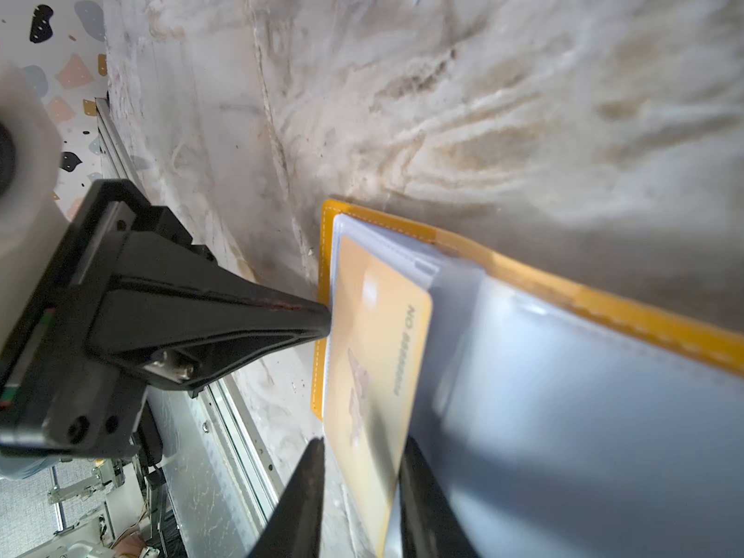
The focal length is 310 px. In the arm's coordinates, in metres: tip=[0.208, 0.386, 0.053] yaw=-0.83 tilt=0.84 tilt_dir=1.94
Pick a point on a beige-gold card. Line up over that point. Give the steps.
Beige-gold card: pixel (381, 307)
Spot straight below the gripper: (381, 437)
Error right in the picture ≈ -0.003 m
Error up in the picture ≈ 0.040 m
Picture right, in the arm's axes = (cos(yaw), sin(yaw)) = (cos(-0.83), sin(-0.83)) = (0.675, -0.738)
Picture up, in the arm's axes = (-sin(yaw), cos(yaw)) = (0.738, 0.675)
Move = error right × picture right + error up × picture up = -0.003 × (0.675, -0.738) + 0.040 × (0.738, 0.675) = (0.027, 0.029) m
Target = tip + move = (0.208, 0.386) + (0.027, 0.029) = (0.235, 0.415) m
Length of the move = √(0.027² + 0.029²) = 0.040 m
Already lined up (within 0.02 m)? 0.040 ≥ 0.02, so no
